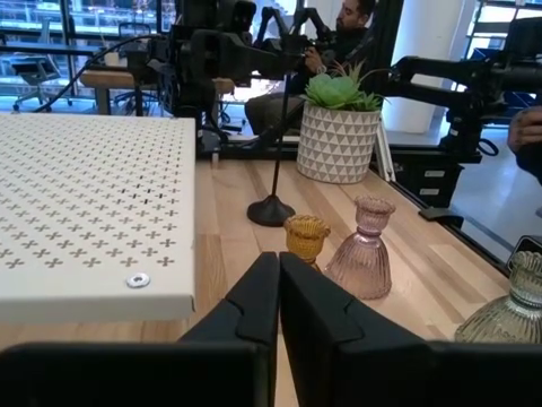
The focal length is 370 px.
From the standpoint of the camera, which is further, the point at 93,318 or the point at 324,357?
the point at 93,318

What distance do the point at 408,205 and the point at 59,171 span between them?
54.4cm

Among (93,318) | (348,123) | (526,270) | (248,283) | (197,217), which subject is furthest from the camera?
(348,123)

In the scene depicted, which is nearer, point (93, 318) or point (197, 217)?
point (93, 318)

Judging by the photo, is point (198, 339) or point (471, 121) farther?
point (471, 121)

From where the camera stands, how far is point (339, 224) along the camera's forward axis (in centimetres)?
54.5

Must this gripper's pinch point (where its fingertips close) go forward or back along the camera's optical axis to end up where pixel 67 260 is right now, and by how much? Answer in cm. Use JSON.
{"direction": "forward", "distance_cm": 4.7}

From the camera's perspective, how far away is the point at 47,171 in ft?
0.815

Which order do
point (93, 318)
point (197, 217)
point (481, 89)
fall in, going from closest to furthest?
point (93, 318)
point (197, 217)
point (481, 89)

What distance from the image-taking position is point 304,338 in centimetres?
7.7

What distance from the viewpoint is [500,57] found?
2.563ft

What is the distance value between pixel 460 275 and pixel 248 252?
0.255m

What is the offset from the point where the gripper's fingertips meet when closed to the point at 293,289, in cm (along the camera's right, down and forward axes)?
(0.2, -0.1, -2.5)

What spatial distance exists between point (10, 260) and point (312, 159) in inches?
23.02

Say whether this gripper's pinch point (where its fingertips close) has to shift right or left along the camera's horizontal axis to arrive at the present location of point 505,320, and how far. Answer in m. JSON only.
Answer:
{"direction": "right", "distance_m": 0.191}

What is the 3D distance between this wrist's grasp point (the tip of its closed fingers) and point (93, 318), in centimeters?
8.4

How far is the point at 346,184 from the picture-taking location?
69.6 centimetres

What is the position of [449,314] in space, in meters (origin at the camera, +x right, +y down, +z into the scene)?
(0.182, 0.114, 0.383)

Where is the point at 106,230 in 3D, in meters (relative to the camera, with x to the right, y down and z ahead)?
(-0.086, 0.014, 0.184)

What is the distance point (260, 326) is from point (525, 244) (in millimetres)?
465

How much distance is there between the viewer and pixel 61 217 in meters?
0.190

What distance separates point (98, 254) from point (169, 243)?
0.109 feet

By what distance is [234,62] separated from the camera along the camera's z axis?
48.8 centimetres

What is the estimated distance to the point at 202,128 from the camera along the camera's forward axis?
2.530 ft

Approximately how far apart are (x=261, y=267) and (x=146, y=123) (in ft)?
1.119

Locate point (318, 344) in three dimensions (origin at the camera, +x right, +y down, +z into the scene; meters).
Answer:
(0.009, 0.026, 0.068)

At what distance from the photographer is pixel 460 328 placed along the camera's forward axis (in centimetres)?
35.1
